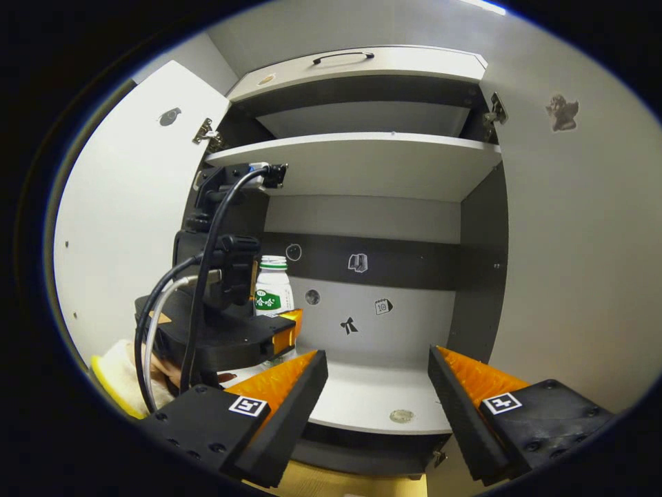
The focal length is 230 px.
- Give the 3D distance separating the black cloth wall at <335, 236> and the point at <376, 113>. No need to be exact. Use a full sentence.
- There isn't a black cloth wall in this view.
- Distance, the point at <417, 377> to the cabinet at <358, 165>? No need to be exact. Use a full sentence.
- The 3D distance between the point at <417, 377> and the cabinet at <358, 165> comes to 48 centimeters.
